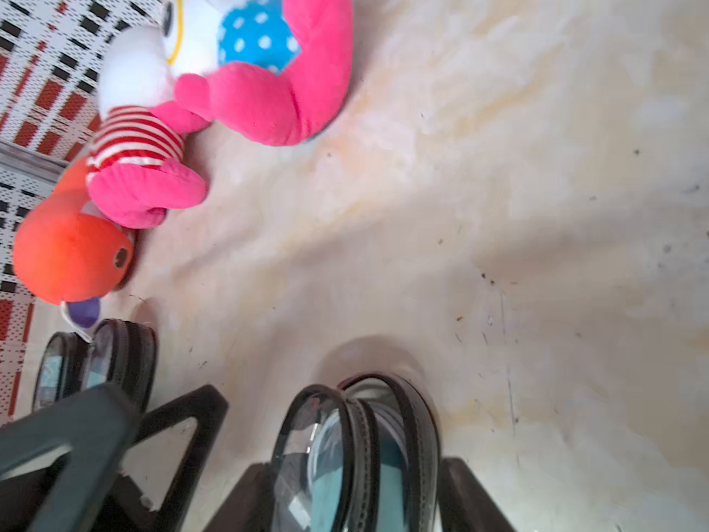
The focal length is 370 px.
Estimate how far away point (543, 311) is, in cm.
16.2
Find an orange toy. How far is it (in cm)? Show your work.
Position in the image: (74, 252)
Edges: (17, 275), (105, 218)
Span in the image = sqrt((105 - 17)^2 + (275 - 218)^2) = 105 px
Physical span ≈ 9.7 cm
Depth = focal length * physical span / span in the image = 370 * 9.7 / 105 = 34.2 cm
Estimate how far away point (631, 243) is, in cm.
14.9
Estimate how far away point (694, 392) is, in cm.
12.9
